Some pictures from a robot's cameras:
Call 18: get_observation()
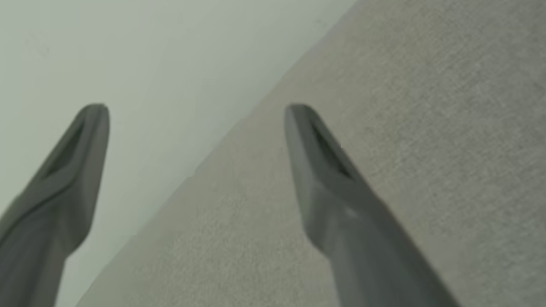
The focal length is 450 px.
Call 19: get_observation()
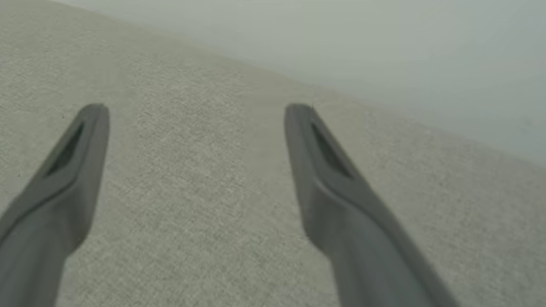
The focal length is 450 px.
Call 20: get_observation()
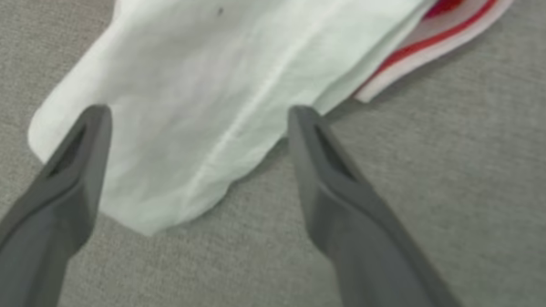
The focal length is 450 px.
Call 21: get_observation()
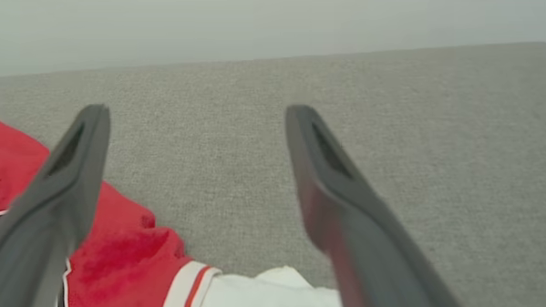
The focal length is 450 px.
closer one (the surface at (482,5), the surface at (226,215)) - The surface at (226,215).
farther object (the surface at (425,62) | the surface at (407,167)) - The surface at (425,62).
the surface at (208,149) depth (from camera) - 364 millimetres.
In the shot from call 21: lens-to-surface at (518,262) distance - 286 millimetres.
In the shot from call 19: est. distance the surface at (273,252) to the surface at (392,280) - 177 millimetres.
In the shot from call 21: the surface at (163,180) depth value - 337 millimetres.
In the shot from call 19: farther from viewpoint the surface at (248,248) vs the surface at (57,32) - The surface at (57,32).
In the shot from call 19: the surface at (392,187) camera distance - 301 millimetres.
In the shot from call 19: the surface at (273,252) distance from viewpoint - 246 millimetres.
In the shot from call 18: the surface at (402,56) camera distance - 318 millimetres.
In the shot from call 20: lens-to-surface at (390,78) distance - 152 millimetres.
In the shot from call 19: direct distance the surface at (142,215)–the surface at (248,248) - 62 millimetres.
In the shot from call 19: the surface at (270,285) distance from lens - 230 millimetres.
